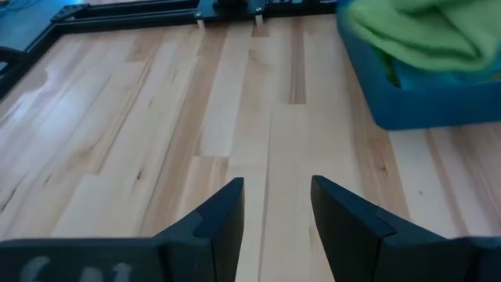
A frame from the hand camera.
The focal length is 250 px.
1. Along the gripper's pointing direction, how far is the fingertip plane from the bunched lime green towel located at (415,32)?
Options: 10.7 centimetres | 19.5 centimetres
19.5 centimetres
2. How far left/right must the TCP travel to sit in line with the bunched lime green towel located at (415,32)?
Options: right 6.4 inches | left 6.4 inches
right 6.4 inches
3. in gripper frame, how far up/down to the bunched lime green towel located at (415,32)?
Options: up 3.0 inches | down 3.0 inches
up 3.0 inches
